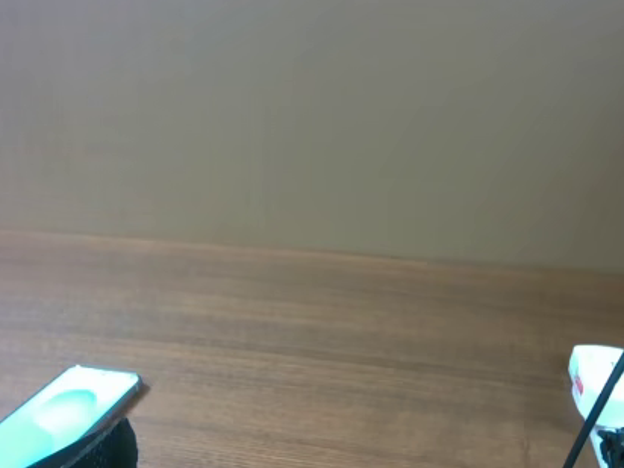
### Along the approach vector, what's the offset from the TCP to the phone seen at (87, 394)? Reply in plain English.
That'd be 8.9 inches.

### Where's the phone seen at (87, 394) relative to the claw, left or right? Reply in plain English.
I'm going with left.

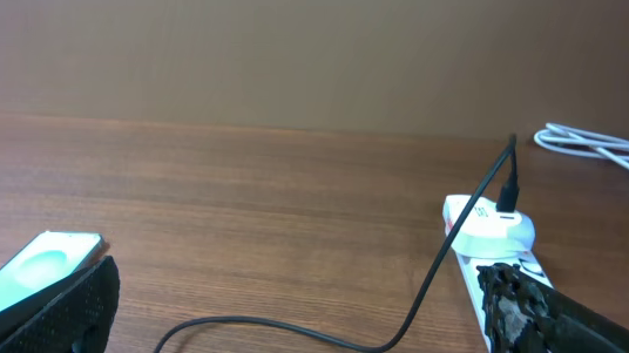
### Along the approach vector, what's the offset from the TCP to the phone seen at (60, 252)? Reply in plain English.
That'd be 8.1 inches.

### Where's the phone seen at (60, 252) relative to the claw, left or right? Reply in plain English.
I'm going with left.

